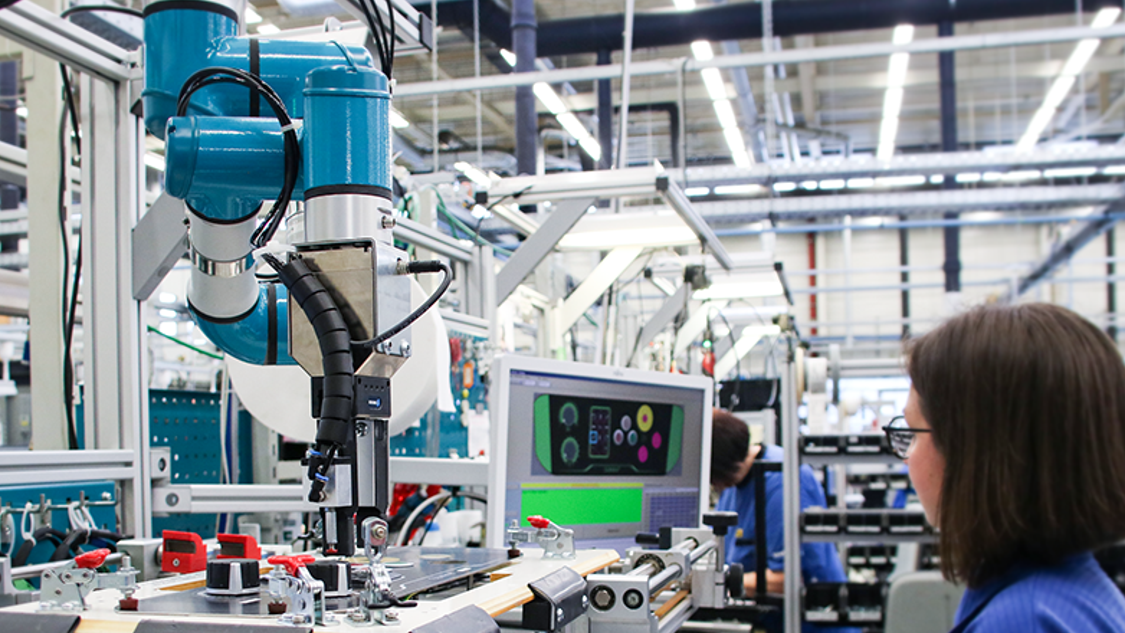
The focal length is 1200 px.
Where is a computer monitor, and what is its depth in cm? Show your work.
Location: (597, 448)
Edges: (494, 442), (708, 459)
Apparent size = sqrt((708 - 494)**2 + (459 - 442)**2) = 215 px
Actual size ~ 40.9 cm
Distance from the camera = focal length * actual size / apparent size = 1200 * 40.9 / 215 = 228.3 cm
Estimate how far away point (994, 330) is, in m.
1.239
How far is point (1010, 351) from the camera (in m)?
1.222
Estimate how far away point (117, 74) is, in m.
1.696
